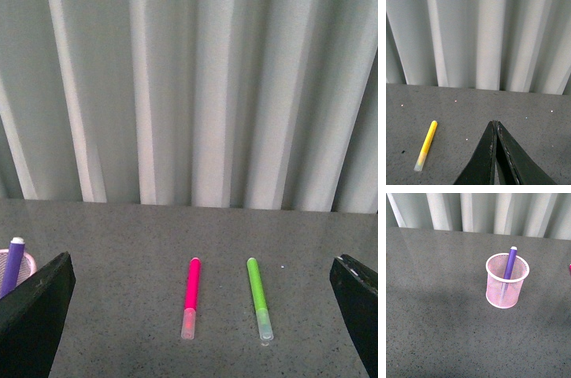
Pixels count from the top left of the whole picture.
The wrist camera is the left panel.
Along the approach direction, how far is the green marker at <257, 297> past the fingertips? Answer: 21.4 centimetres
Along the approach direction, how far is the pink pen at <191, 296> past the fingertips? Answer: 21.6 centimetres
Tell me how to nudge the arm so it's aiming right at the green marker at <257, 297>. Answer: Right: 10.6 centimetres and down: 25.9 centimetres
